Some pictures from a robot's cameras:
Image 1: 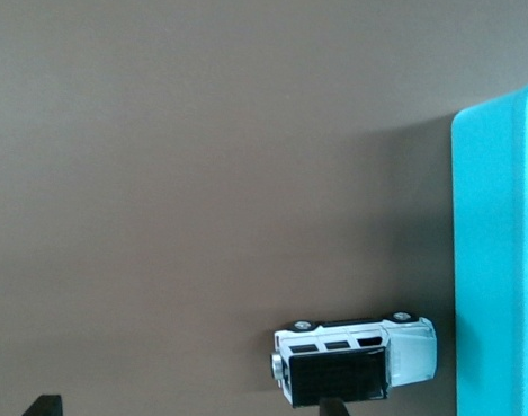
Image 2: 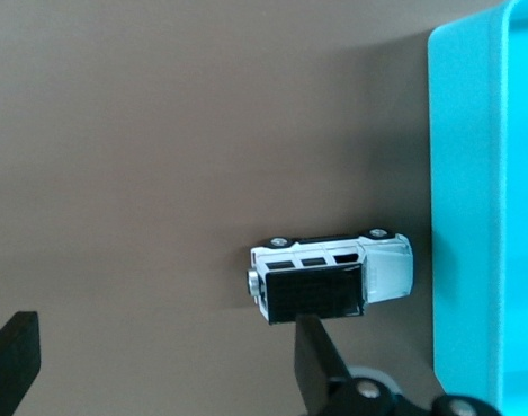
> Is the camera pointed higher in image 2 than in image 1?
No.
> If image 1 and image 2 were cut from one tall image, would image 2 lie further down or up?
Down.
